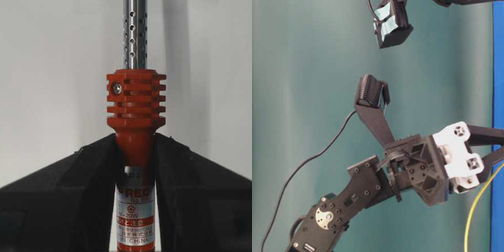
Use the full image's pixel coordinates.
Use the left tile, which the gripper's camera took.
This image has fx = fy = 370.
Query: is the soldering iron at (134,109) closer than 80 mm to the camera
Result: no
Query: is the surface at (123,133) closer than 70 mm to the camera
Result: no
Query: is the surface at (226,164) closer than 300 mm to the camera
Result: yes
